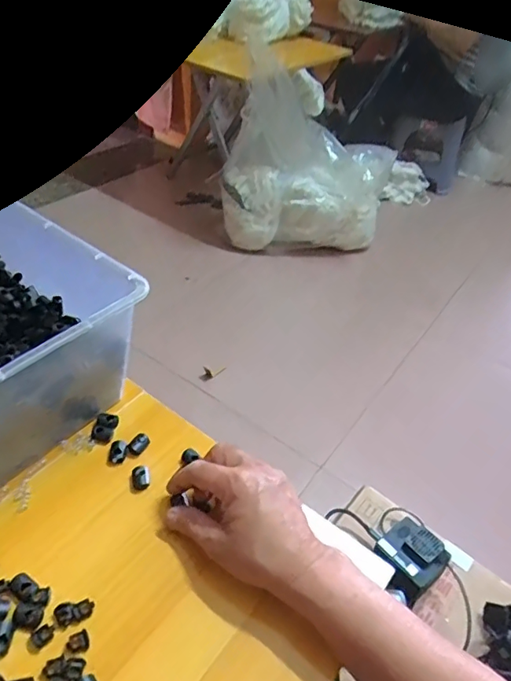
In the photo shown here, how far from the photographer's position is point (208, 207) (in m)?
1.82

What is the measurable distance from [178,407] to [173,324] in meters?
0.24

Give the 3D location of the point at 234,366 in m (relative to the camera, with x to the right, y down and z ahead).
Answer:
(-0.054, 0.066, 1.330)

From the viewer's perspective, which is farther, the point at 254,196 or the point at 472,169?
the point at 472,169

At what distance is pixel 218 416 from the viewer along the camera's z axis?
48.57 inches

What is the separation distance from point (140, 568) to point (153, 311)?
3.561 feet

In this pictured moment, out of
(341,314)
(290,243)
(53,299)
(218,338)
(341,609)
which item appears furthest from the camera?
(290,243)

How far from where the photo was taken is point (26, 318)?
550 millimetres

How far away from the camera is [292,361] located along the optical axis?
1464mm

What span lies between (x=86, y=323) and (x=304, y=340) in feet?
3.60

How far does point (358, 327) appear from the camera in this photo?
4.907 feet

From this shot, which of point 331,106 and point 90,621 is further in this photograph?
point 331,106

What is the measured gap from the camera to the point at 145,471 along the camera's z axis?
0.47 meters

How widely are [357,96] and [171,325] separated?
130.4 centimetres

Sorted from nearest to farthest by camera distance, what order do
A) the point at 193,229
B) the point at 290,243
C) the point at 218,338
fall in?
the point at 218,338 < the point at 290,243 < the point at 193,229

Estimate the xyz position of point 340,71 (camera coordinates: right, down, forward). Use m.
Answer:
(0.363, -1.156, 2.202)

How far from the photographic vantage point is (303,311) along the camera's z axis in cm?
146.6

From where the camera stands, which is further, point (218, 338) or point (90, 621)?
point (218, 338)

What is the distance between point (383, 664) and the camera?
1.116ft

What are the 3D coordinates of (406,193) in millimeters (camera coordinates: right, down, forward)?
(588, -576, 2003)

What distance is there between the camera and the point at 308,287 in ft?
4.83

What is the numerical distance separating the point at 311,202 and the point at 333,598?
1.33 metres

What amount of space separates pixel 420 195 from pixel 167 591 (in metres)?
1.90
